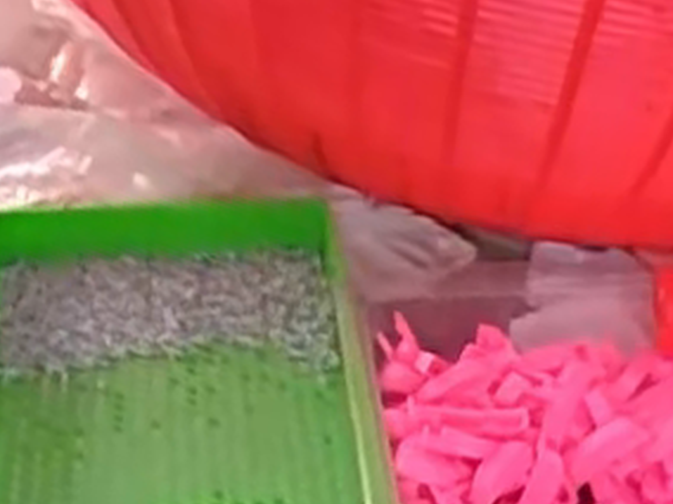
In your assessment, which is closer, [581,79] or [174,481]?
[581,79]

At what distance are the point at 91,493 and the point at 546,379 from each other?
0.169 metres

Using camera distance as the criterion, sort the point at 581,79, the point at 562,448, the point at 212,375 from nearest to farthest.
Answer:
the point at 581,79 < the point at 562,448 < the point at 212,375

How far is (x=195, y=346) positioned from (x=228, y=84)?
10.7 cm

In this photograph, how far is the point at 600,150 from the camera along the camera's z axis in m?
0.481

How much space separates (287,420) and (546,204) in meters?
0.128

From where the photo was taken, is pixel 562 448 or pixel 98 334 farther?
pixel 98 334

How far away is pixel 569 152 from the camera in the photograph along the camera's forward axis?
0.486m

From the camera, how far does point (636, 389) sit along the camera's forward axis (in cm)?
51.5

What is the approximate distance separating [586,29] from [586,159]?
7.5cm

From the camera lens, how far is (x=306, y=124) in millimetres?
550

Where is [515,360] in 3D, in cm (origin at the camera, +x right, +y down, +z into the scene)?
(6.7, 4.1, 51.5)

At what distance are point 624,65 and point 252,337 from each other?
0.212m

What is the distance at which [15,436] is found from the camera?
529mm

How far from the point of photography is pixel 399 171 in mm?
549

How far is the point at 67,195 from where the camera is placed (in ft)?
2.054

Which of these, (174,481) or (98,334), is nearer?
(174,481)

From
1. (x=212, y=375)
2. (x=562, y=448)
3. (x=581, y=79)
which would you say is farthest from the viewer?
(x=212, y=375)

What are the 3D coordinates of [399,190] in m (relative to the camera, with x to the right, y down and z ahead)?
(0.026, -0.025, 0.566)

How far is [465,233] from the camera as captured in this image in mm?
658

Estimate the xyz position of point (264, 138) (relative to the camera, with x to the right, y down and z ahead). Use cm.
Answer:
(-3.0, -4.7, 58.2)

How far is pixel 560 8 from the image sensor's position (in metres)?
0.421

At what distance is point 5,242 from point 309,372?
15.5 centimetres
